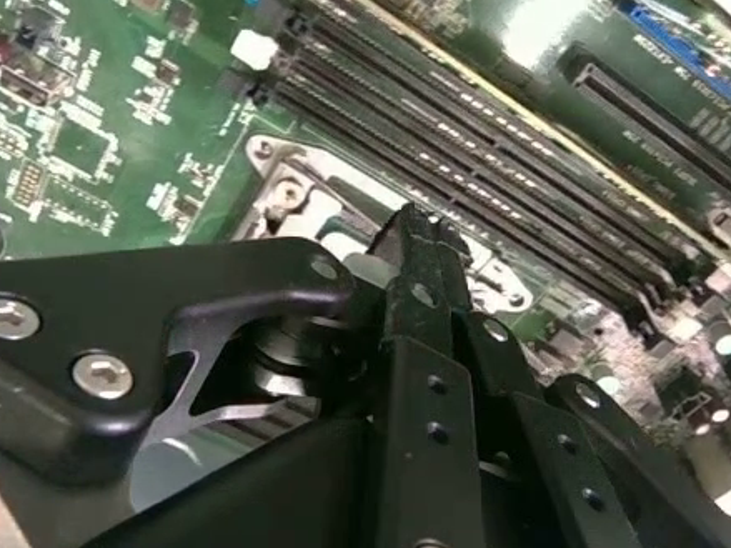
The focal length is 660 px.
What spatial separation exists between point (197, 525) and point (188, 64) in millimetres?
145

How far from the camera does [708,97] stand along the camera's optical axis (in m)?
0.178

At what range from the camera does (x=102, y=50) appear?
0.179m

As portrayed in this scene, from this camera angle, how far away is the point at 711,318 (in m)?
0.218

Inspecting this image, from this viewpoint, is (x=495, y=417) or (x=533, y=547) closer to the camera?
(x=533, y=547)

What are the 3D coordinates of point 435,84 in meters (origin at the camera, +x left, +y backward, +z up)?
(-0.019, -0.178, 0.051)

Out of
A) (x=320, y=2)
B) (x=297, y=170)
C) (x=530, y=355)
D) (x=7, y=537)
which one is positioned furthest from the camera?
(x=530, y=355)

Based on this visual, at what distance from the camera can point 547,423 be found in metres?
0.094

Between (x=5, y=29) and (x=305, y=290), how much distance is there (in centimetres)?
13.1

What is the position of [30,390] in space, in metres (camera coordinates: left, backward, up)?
(0.033, -0.065, -0.012)

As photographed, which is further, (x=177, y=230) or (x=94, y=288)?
(x=177, y=230)

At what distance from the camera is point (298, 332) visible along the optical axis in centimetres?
10.6

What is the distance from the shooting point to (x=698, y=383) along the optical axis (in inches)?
8.87

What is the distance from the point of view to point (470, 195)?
196mm

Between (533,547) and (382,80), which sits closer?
(533,547)

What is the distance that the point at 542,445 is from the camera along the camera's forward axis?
0.088 m

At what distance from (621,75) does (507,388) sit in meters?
0.110

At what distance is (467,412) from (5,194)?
0.174 metres

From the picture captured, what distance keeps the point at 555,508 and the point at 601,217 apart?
13.4cm

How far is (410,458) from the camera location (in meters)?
0.075

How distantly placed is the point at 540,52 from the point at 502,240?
0.187ft

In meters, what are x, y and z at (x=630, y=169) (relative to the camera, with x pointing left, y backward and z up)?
(-0.076, -0.190, 0.030)

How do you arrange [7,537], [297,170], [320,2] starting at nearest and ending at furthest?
[7,537] < [320,2] < [297,170]
